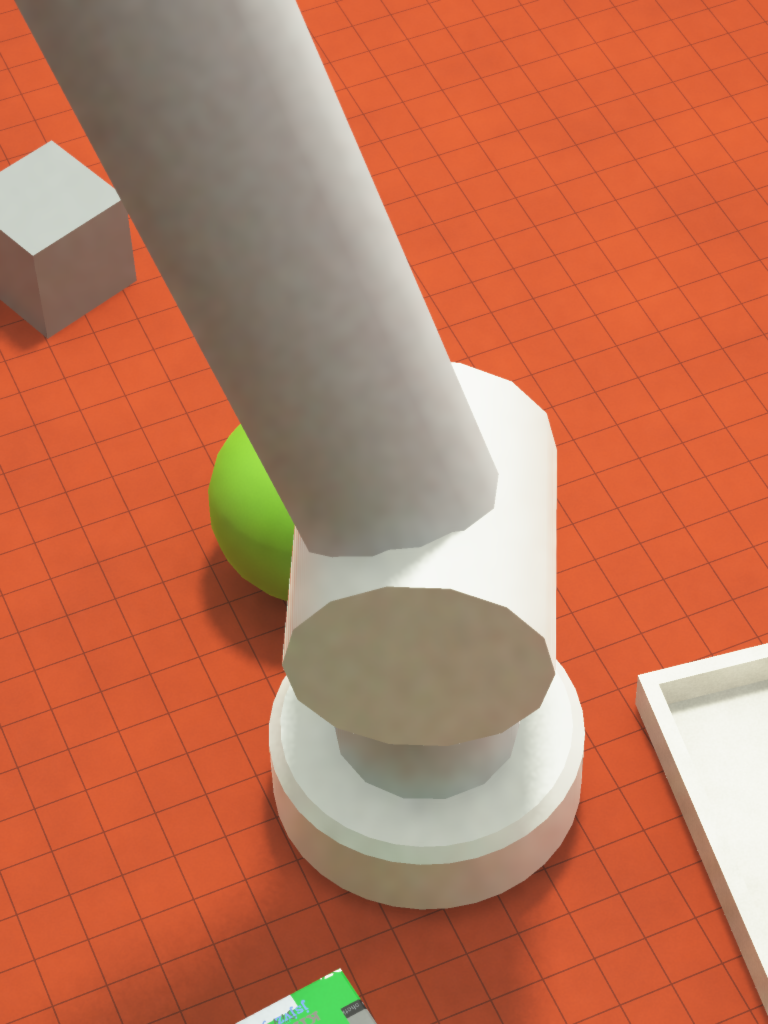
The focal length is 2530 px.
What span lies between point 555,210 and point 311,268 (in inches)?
16.00

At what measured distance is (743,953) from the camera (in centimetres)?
80.0

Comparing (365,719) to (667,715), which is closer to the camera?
(365,719)

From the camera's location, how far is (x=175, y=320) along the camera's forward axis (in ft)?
3.233

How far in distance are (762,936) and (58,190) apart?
0.395m

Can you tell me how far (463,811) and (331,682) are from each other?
8.9 cm

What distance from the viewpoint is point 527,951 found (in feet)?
2.641

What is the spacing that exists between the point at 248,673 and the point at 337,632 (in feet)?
0.550

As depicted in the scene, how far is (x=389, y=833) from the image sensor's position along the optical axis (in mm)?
793

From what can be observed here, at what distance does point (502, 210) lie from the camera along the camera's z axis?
1.021 metres

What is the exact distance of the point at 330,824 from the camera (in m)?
0.797

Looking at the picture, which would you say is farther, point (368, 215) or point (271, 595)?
point (271, 595)

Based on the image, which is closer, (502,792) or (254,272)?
(254,272)

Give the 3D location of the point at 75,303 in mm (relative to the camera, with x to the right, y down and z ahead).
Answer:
(-119, -81, 980)

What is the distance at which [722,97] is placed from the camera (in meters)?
1.061

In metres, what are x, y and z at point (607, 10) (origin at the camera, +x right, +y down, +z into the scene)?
(0.097, -0.217, 1.099)

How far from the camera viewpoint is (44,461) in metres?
0.941
